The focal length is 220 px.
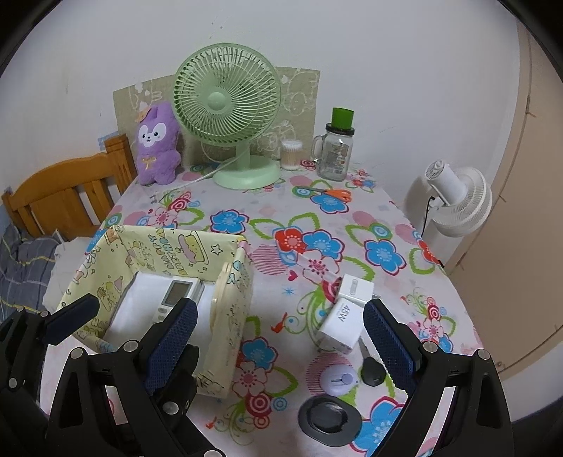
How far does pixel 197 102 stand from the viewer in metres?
0.314

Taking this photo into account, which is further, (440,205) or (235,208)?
(440,205)

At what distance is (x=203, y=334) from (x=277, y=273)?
13.7cm

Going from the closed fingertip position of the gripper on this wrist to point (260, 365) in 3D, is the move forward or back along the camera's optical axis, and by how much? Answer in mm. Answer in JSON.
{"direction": "forward", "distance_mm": 86}

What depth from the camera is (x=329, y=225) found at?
40.0 cm

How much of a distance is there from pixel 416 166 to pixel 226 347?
859 mm

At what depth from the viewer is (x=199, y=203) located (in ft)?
1.438

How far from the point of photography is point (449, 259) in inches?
43.46

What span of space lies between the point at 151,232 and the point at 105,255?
0.261 feet

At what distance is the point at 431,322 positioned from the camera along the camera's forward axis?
0.250 metres

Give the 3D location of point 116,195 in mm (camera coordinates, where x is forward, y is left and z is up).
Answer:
(589, 574, 160)

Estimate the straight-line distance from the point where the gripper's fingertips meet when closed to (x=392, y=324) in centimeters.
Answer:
6.8

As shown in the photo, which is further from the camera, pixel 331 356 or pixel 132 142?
pixel 132 142

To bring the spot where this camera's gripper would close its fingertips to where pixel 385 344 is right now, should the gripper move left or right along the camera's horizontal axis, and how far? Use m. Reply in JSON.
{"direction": "right", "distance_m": 0.047}

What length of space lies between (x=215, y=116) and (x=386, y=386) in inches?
19.08

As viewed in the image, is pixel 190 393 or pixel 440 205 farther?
pixel 440 205

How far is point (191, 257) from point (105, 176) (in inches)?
22.54

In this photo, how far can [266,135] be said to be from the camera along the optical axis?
57.3cm

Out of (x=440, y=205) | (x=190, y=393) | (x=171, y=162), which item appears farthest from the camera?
(x=440, y=205)

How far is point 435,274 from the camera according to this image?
0.319 m

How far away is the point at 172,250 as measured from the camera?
0.795 ft

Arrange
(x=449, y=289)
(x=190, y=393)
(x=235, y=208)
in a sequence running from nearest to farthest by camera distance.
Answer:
(x=190, y=393) < (x=449, y=289) < (x=235, y=208)

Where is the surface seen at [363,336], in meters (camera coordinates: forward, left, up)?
(0.242, -0.106, -0.122)

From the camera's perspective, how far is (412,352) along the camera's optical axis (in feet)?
0.207

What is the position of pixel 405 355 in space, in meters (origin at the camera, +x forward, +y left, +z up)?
(0.064, -0.048, -0.044)

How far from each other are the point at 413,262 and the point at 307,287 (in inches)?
8.33

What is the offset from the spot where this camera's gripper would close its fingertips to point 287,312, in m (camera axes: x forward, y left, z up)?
(0.140, -0.008, -0.056)
